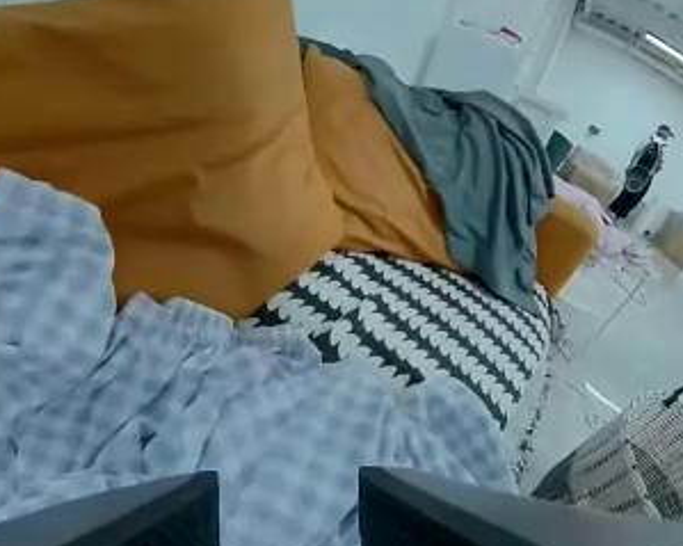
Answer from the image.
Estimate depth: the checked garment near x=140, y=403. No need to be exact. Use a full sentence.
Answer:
From the viewpoint of this photo, the checked garment near x=140, y=403 is 20 cm away.
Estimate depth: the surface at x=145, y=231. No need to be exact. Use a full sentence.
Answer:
From the viewpoint of this photo, the surface at x=145, y=231 is 23 cm away.
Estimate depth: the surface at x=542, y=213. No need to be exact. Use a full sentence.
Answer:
From the viewpoint of this photo, the surface at x=542, y=213 is 61 cm away.
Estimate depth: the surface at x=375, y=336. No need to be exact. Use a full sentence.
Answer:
From the viewpoint of this photo, the surface at x=375, y=336 is 38 cm away.
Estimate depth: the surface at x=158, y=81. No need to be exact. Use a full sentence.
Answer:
From the viewpoint of this photo, the surface at x=158, y=81 is 23 cm away.
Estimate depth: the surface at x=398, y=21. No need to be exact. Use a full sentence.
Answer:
From the viewpoint of this photo, the surface at x=398, y=21 is 85 cm away.
